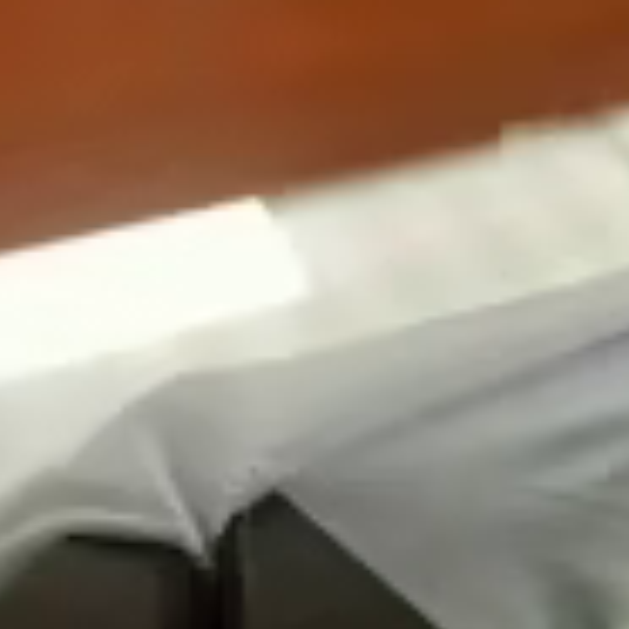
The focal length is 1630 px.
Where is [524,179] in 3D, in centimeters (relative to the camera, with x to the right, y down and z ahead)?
(13.8, -8.9, 107.7)

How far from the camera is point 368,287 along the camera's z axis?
960 millimetres

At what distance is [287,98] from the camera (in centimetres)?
106.2

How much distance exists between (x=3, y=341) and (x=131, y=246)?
0.371 ft

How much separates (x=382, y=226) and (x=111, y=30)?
0.734 ft

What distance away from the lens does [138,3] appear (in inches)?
42.51

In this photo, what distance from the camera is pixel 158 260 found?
92.0 centimetres

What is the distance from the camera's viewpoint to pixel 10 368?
829 mm

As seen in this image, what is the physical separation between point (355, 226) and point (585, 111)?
246mm

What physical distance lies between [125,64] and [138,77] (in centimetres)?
1.3

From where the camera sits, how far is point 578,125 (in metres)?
1.138

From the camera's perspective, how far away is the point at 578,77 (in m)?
1.178

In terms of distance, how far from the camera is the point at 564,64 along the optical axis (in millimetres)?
1182

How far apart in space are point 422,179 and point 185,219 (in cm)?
17.5

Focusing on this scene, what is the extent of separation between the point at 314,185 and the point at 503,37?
25.3cm

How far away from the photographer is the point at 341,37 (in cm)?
112.5

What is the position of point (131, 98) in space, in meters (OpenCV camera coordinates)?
(-0.115, -0.136, 1.014)

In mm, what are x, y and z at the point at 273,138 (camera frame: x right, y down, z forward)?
(-26, -112, 1028)
